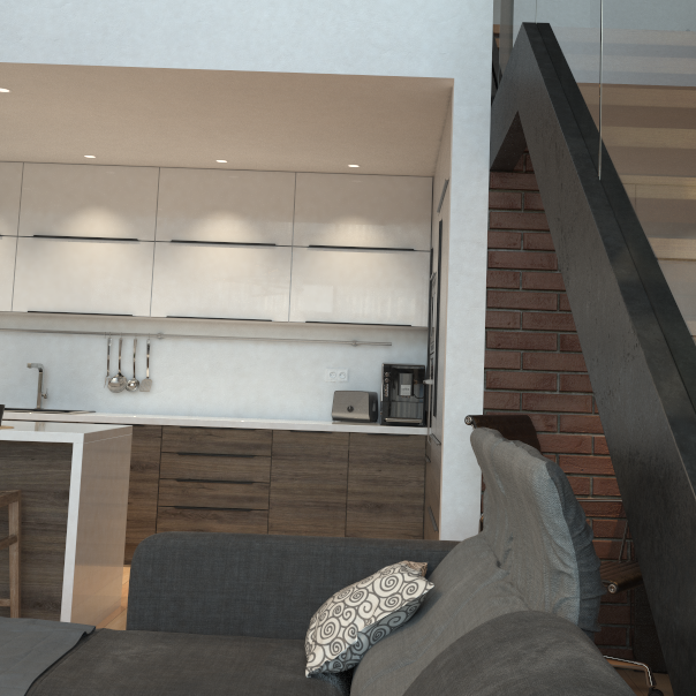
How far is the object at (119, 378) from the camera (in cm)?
656.9
